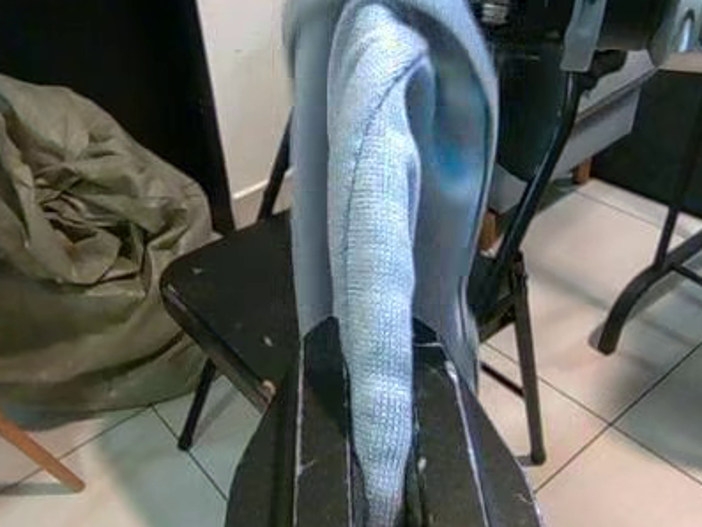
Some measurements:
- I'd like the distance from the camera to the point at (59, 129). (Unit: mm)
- approximately 1077 mm
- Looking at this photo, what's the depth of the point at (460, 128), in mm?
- approximately 123 mm
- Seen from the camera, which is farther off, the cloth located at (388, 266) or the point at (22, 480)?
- the point at (22, 480)
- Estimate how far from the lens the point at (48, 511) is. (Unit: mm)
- approximately 1051 mm
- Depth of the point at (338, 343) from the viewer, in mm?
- approximately 82 mm
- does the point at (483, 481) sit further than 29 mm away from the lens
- yep
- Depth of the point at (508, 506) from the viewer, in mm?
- approximately 69 mm
